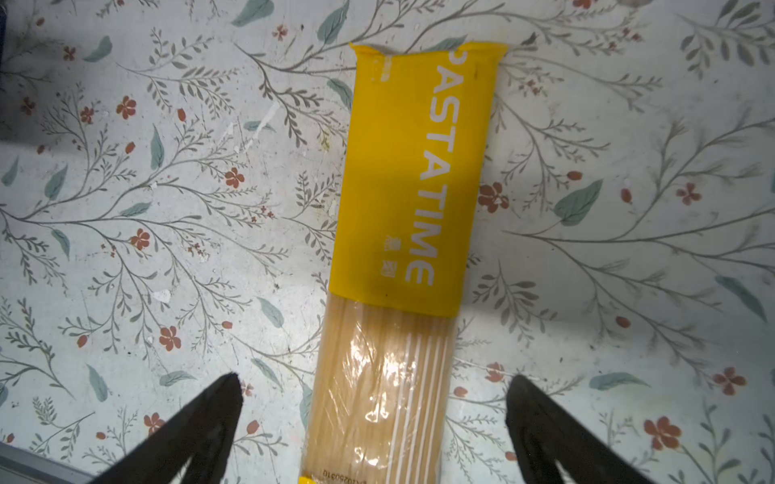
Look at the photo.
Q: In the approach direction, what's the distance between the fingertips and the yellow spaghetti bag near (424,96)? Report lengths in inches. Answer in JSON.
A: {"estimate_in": 4.4}
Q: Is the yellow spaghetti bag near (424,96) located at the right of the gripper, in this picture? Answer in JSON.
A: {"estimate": true}
